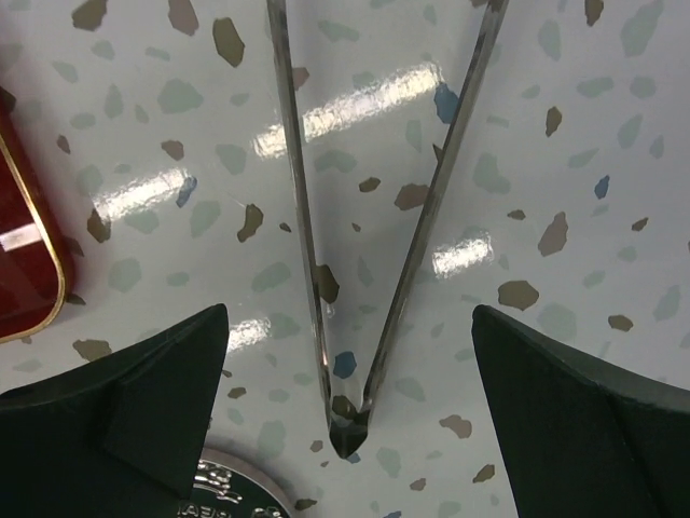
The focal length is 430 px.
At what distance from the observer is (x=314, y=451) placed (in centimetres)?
23.7

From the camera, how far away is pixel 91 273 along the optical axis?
0.694 ft

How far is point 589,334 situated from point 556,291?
0.031 m

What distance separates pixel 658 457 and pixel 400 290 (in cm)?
15.7

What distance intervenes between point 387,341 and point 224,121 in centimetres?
13.4

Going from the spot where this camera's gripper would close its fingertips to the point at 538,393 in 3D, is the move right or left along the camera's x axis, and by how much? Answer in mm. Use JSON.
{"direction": "right", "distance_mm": 44}

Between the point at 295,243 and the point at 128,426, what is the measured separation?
0.437 feet

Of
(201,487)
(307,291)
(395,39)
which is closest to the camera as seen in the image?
(395,39)

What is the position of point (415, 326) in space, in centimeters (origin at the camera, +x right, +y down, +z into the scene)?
(3.2, 3.1, 22.0)

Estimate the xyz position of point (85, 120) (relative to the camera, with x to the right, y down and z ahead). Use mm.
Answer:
(-124, -67, 194)

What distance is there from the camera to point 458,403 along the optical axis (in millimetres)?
230

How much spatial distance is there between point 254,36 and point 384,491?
0.810ft

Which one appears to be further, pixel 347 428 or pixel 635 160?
pixel 347 428

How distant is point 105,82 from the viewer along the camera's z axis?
19.1 centimetres

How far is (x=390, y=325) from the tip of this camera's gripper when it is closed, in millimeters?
74

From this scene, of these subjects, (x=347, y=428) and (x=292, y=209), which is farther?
(x=347, y=428)

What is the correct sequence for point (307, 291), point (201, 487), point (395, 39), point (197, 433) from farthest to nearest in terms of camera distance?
point (201, 487) → point (307, 291) → point (395, 39) → point (197, 433)

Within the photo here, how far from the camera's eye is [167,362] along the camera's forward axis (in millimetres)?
101

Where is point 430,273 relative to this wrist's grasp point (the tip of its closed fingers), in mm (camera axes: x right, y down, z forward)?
(40, -14, 64)

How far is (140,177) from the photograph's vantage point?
20.1cm

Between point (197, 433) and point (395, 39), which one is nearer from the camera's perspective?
point (197, 433)

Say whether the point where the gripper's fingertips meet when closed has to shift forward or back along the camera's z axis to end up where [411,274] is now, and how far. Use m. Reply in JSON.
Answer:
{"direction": "forward", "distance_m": 0.064}

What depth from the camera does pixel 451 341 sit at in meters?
0.222

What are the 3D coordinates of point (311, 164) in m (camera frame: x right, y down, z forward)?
(-0.020, -0.048, 0.200)

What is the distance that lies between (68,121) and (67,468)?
0.602 feet

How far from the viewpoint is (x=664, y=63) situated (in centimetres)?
19.1

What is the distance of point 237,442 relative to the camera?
0.235 metres
